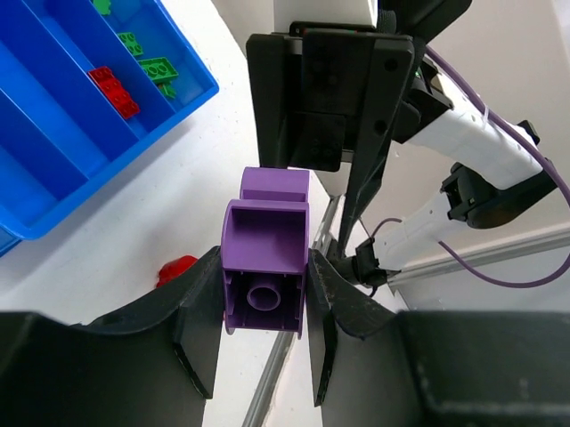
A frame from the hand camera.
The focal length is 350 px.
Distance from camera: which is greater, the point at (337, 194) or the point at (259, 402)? The point at (337, 194).
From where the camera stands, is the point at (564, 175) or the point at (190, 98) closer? The point at (190, 98).
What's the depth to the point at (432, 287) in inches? 43.7 inches.
